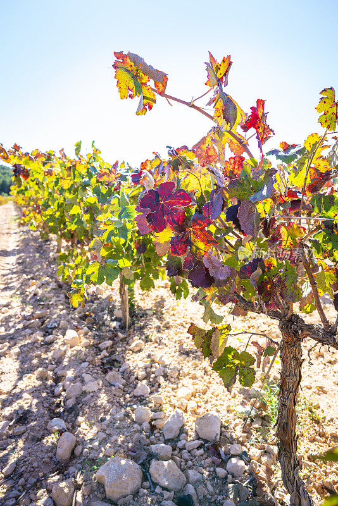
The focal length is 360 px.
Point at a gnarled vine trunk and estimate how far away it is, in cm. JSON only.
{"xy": [124, 302], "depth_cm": 258.7}
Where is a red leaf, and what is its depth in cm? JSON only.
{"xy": [164, 206], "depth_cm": 88.1}
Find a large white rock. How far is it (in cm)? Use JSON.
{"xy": [119, 477], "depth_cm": 134.3}
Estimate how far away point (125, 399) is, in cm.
192.6
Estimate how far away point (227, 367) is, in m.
1.231
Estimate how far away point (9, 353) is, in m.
2.382
